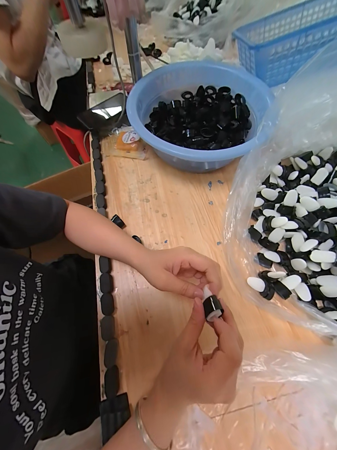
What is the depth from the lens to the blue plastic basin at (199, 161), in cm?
43.0
